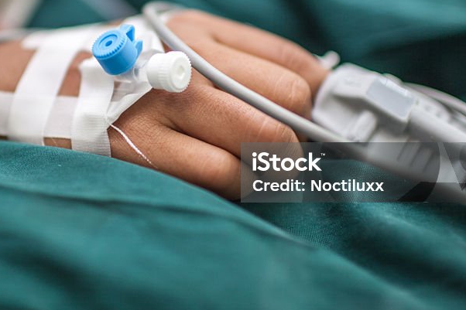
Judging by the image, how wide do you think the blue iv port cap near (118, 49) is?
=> About 1.5 centimeters.
